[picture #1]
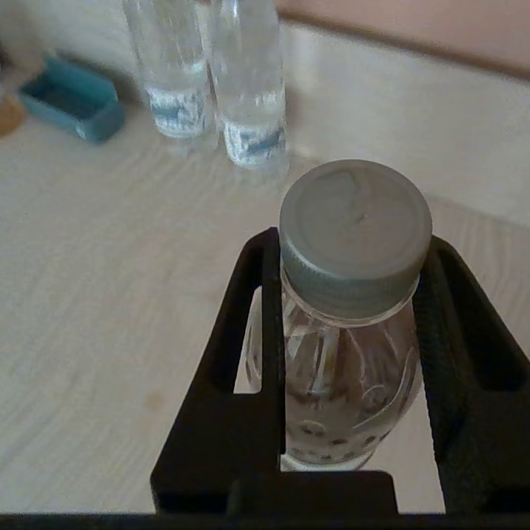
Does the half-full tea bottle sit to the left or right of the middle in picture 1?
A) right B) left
A)
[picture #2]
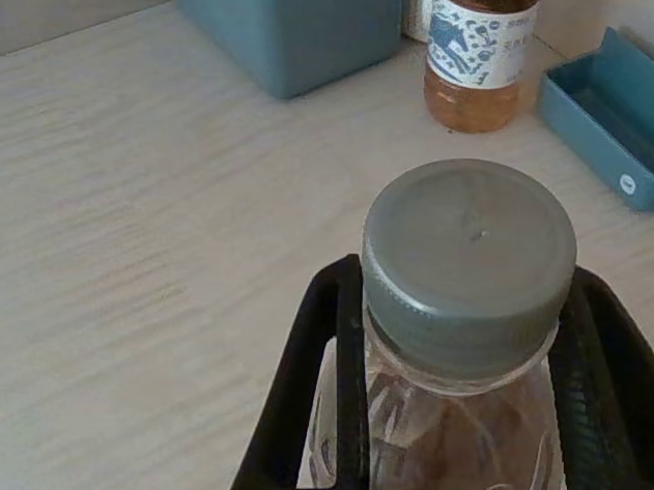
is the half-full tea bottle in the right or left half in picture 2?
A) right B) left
A)
